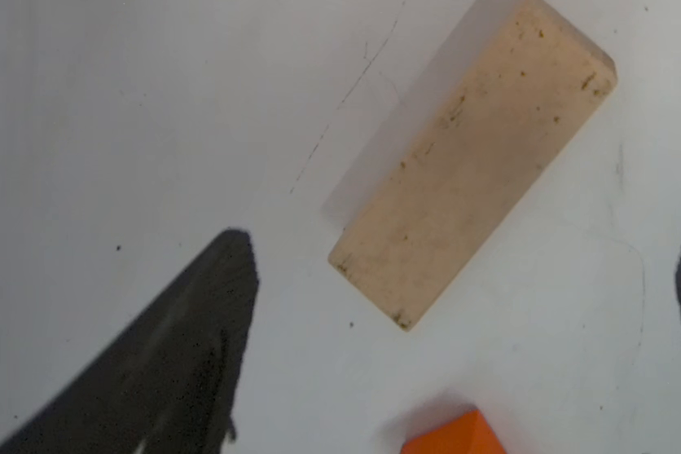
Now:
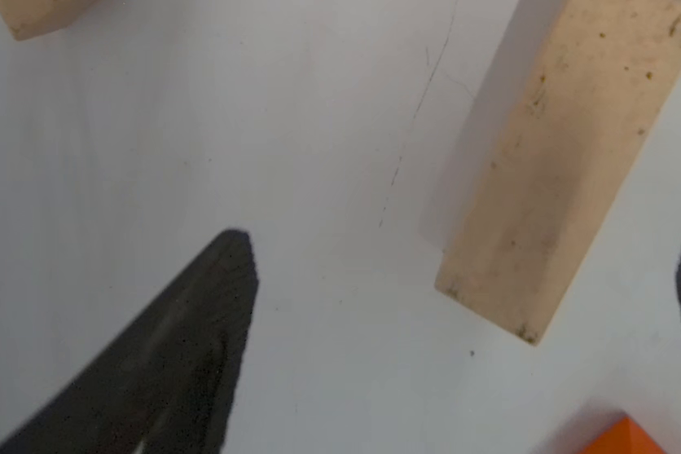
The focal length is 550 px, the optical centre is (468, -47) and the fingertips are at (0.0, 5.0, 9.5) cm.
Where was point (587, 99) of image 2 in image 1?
[498, 126]
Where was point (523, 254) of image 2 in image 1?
[412, 249]
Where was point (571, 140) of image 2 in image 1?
[476, 159]
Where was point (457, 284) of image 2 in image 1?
[348, 262]
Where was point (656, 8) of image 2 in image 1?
[574, 62]
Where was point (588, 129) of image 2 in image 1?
[493, 153]
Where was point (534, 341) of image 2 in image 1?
[407, 327]
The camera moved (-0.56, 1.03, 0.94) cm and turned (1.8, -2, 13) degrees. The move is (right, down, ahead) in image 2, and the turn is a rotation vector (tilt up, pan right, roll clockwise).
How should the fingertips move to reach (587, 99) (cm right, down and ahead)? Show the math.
Same point in image 1: (498, 126)
Lens distortion: small
Without the rotation = (498, 126) rotated by (-1.8, 2, -13) degrees = (558, 132)
Parallax in y = 132 - 99 = 33 px
Pixels from centre = 132 - (-47) = 179 px
Depth = (focal length * move down - pixels from centre * move ahead) / parallax = (550 * 1.03 - 179 * 0.94) / 33 = (566.5 - 168.26) / 33 = 398.24 / 33 = 12.1 cm
Right of the camera: about 2.6 cm
Down from the camera: about 3.0 cm
Offset = (right, down, depth) - fingertips = (2.6, 3.0, 12.1) - (0.0, 5.0, 9.5) = (2.6, -2.0, 2.6) cm
Between the fingers? no
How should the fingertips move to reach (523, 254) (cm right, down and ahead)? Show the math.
Same point in image 1: (412, 249)
Lens distortion: small, but non-square pixels can throw off triangulation
Depth by eye: about 13.3 cm
Right of the camera: about 1.3 cm
Down from the camera: about 6.8 cm
Offset = (right, down, depth) - fingertips = (1.3, 6.8, 13.3) - (0.0, 5.0, 9.5) = (1.3, 1.8, 3.8) cm
Between the fingers? no
